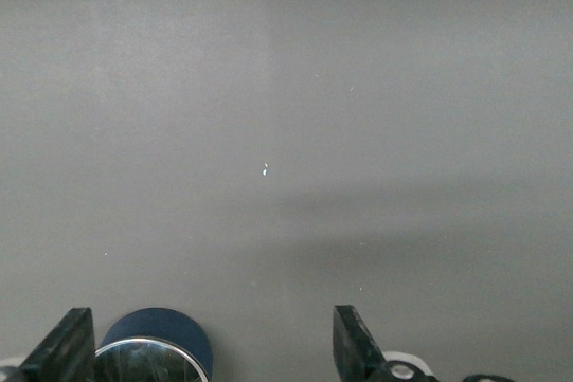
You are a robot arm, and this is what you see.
Depth-wise, along the approach, the saucepan at [157, 363] lies in front of the fingers by 0.32 m.
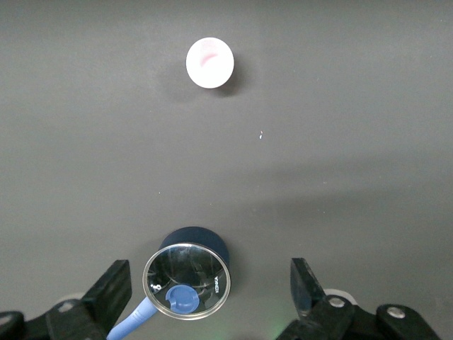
Depth-wise, along the approach, the pink cup at [209, 63] lies in front of the fingers by 0.32 m.
